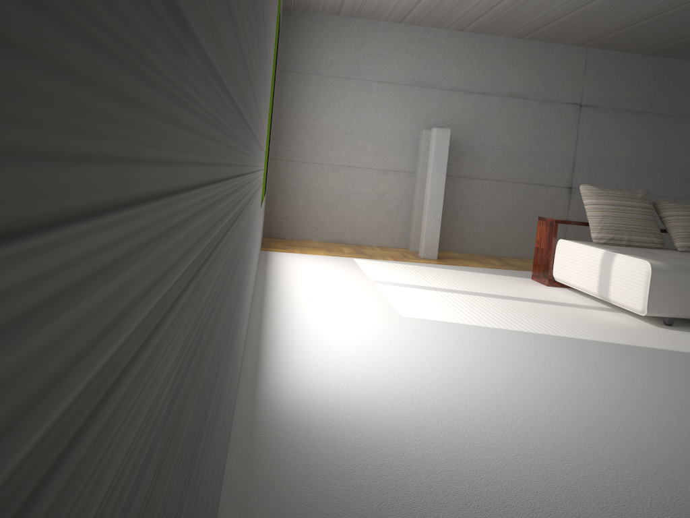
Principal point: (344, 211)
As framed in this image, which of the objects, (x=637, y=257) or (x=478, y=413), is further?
(x=637, y=257)

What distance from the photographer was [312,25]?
26.9 feet

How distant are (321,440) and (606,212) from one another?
4879mm

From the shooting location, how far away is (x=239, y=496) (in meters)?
1.79

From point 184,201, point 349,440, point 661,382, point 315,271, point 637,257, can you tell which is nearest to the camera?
point 184,201

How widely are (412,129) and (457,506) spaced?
6.96 meters

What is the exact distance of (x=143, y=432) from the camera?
0.42 metres

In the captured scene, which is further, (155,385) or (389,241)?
(389,241)

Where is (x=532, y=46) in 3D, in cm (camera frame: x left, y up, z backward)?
(-270, 236, -858)

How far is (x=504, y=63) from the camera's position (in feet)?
28.0

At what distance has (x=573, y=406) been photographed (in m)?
2.81

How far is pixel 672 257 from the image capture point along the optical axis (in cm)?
528

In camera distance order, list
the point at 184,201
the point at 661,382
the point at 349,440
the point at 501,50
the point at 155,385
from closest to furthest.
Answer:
the point at 155,385 → the point at 184,201 → the point at 349,440 → the point at 661,382 → the point at 501,50

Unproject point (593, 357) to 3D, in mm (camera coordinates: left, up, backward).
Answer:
(-1547, -908, -3710)

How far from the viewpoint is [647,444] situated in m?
2.46

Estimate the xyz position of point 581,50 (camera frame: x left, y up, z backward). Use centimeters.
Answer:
(-345, 234, -867)

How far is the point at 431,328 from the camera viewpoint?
405 cm

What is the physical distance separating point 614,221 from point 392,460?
4798 mm

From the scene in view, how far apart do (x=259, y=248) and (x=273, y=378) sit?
328cm

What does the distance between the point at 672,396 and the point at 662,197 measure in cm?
675

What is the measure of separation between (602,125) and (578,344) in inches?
226

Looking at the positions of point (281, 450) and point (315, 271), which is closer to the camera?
point (281, 450)

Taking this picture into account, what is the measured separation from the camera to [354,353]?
3310 millimetres
